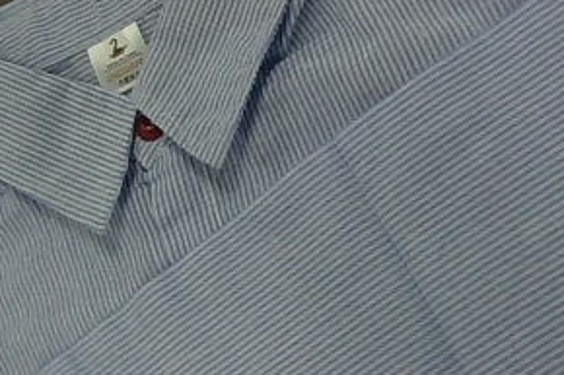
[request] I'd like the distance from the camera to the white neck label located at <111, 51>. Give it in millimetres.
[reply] 375 mm.
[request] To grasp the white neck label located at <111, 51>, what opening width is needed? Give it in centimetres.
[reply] 2.4 cm.
